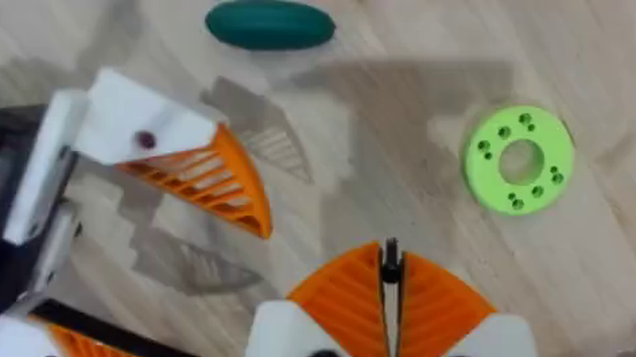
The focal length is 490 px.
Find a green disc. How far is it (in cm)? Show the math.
Location: (516, 123)
Endpoints: (494, 209), (543, 111)
Apparent size = sqrt((543 - 494)^2 + (209 - 111)^2) = 110 px
Actual size ≈ 8.5 cm
Depth = focal length * actual size / apparent size = 490 * 8.5 / 110 = 37.9 cm
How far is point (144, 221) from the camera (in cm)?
41.1
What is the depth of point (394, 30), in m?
0.380
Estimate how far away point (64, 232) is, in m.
0.263
